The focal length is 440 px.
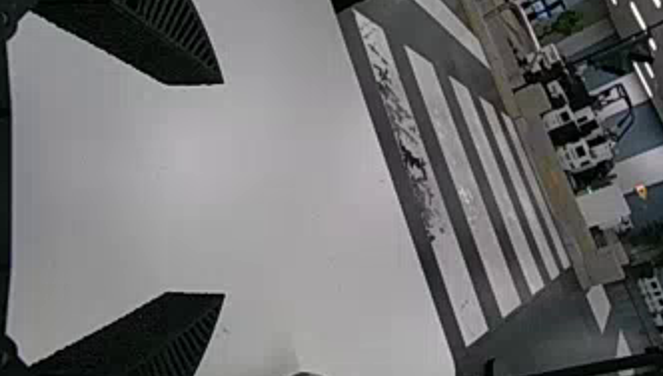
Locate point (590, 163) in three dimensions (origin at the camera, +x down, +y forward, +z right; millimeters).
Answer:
(-498, 8153, 5157)

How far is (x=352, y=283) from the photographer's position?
522mm

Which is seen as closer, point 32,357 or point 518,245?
point 32,357

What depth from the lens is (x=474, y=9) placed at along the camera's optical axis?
6.512 metres

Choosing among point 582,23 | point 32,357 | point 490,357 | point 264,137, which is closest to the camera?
point 32,357

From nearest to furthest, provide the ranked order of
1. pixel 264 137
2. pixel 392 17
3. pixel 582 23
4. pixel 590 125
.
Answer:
pixel 264 137, pixel 392 17, pixel 590 125, pixel 582 23

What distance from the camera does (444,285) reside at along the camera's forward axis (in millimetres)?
2427

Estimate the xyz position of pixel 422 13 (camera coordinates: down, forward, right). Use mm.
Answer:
(-1811, 4399, 945)

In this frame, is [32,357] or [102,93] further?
[102,93]

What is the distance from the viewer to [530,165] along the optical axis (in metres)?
5.951

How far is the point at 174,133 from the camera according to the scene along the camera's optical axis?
0.409 meters

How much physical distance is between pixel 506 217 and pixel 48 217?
13.373 ft

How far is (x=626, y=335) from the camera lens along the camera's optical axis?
23.890 feet

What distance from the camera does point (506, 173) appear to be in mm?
4605

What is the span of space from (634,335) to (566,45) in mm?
9360

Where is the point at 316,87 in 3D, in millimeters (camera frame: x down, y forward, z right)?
(-147, 635, -20)

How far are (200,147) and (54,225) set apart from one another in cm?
14.9

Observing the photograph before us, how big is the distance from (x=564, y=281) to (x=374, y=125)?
376.5 cm

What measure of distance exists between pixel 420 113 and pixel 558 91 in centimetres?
646.2

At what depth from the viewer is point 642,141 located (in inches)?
487.21

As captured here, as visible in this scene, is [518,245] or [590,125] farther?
[590,125]

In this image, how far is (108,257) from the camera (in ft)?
1.055

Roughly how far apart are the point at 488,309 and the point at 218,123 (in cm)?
276.2
